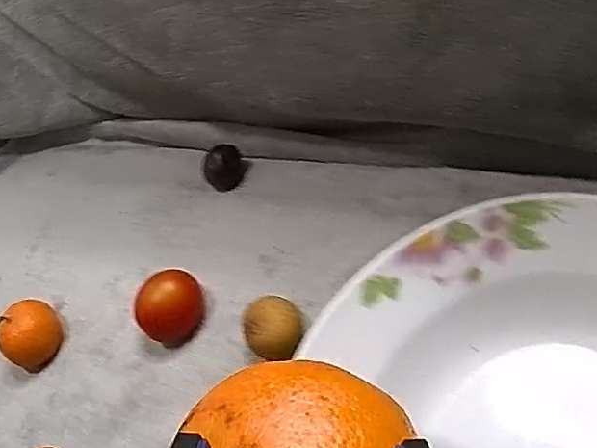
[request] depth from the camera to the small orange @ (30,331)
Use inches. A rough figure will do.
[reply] Roughly 11in.
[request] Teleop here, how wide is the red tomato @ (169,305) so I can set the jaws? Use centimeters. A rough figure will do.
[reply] roughly 3cm
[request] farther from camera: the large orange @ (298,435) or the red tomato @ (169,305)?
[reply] It would be the red tomato.
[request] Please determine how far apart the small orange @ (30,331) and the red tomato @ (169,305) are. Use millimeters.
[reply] It comes to 91mm.
